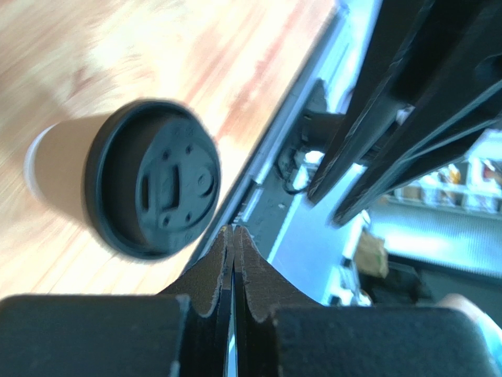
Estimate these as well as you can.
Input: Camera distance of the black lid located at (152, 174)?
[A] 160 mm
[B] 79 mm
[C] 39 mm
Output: [A]
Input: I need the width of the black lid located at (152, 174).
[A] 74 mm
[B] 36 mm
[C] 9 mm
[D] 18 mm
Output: [A]
